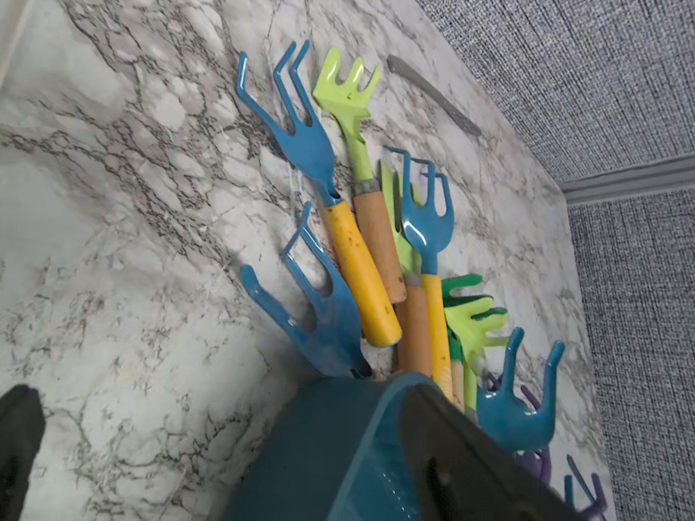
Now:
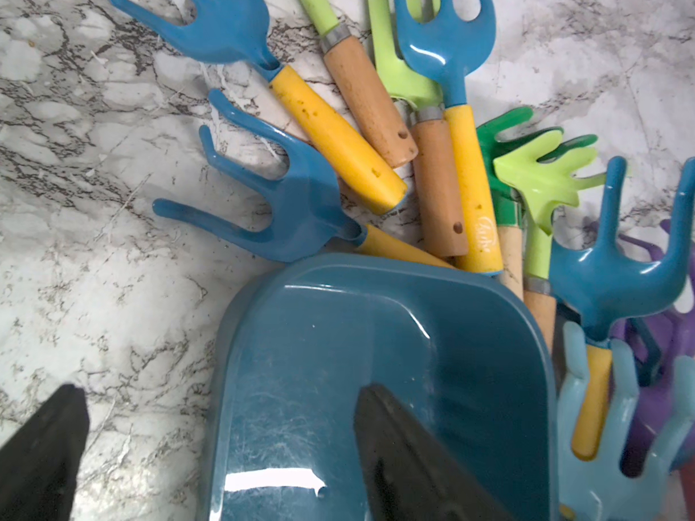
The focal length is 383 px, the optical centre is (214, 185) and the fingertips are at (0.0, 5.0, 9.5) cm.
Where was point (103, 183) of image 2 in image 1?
[211, 242]
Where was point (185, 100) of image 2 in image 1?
[276, 193]
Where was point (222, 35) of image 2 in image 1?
[307, 153]
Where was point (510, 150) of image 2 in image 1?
[455, 304]
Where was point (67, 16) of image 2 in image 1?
[209, 91]
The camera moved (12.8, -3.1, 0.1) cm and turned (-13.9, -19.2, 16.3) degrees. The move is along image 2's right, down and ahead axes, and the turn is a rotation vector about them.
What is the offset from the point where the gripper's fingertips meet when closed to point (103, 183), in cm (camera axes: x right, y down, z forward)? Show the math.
Same point in image 1: (211, 242)
Lens distortion: small
Corrected for the turn = (211, 242) rotated by (13.9, 19.2, -16.3) degrees = (346, 129)
Parallax in x = 346 - 103 = 243 px
Pixels from centre = 346 - 214 = 132 px
Depth = (focal length * move right - pixels from centre * move ahead) / parallax = (383 * 12.8 - 132 * 0.1) / 243 = (4902.4 - 13.2) / 243 = 4889.2 / 243 = 20.1 cm
Right of the camera = (x - centre x) * depth / focal length = (103 - 214) * 20.1 / 383 = -5.8 cm
Down from the camera = (y - centre y) * depth / focal length = (183 - 185) * 20.1 / 383 = -0.1 cm
Offset = (right, down, depth) - fingertips = (-5.8, -0.1, 20.1) - (0.0, 5.0, 9.5) = (-5.8, -5.1, 10.6) cm
Is that point where the fingertips would close? no
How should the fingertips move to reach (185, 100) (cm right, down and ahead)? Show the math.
Same point in image 1: (276, 193)
Lens distortion: small
Corrected for the turn = (276, 193) rotated by (13.9, 19.2, -16.3) degrees = (410, 53)
Parallax in x = 410 - 185 = 225 px
Pixels from centre = 410 - 214 = 196 px
Depth = (focal length * move right - pixels from centre * move ahead) / parallax = (383 * 12.8 - 196 * 0.1) / 225 = (4902.4 - 19.6) / 225 = 4882.8 / 225 = 21.7 cm
Right of the camera ~ -1.6 cm
Down from the camera ~ -4.5 cm
Offset = (right, down, depth) - fingertips = (-1.6, -4.5, 21.7) - (0.0, 5.0, 9.5) = (-1.6, -9.5, 12.2) cm
Is that point where the fingertips would close? no
